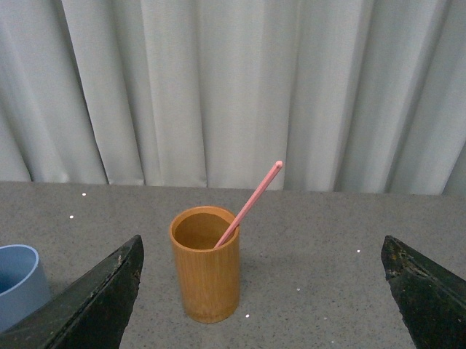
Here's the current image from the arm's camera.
fingertip-to-blue cup lateral offset (cm)	left by 23.2
Image up/down needed from the gripper axis for the blue cup	down
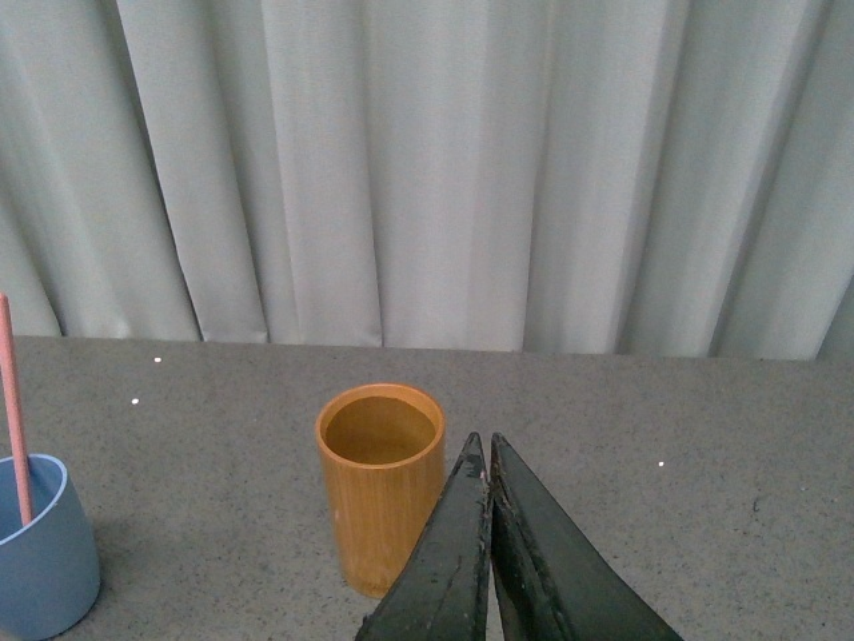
fingertip-to-chopstick lateral offset (cm)	left by 26.5
Image up/down needed from the gripper axis for the blue cup	down
